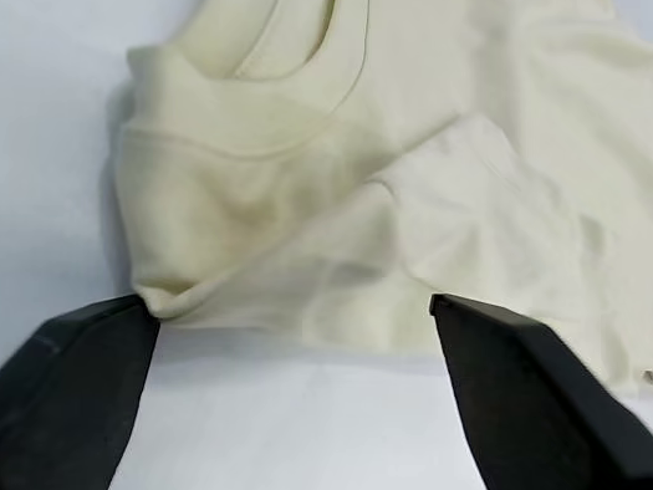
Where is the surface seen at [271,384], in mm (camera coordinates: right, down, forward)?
(-17, 44, 114)

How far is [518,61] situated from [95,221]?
0.22 metres

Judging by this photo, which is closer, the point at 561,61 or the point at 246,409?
the point at 246,409

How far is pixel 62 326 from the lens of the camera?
6.1 centimetres

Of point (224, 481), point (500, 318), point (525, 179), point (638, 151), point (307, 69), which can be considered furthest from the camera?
point (638, 151)

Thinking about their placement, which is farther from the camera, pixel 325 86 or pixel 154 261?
pixel 325 86

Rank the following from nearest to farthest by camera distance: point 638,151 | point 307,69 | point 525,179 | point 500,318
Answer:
point 500,318
point 307,69
point 525,179
point 638,151

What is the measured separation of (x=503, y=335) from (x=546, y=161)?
0.619ft

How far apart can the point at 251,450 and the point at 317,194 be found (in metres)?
0.08

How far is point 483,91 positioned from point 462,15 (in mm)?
38

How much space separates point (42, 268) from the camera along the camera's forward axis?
0.281 feet

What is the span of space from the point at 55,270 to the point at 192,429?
55 millimetres

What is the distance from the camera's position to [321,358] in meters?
0.12

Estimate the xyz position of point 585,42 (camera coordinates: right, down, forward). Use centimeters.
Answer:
(16.9, -13.2, 27.1)

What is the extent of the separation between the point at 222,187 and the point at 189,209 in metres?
0.01

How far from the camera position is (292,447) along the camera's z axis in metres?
0.12

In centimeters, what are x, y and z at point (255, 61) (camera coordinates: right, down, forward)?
(-2.2, -5.6, 12.1)

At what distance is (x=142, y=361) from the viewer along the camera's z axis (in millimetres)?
77

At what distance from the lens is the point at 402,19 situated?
0.17m

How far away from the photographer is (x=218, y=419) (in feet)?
0.34

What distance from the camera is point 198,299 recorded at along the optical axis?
84mm

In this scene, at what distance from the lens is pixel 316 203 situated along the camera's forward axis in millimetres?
117
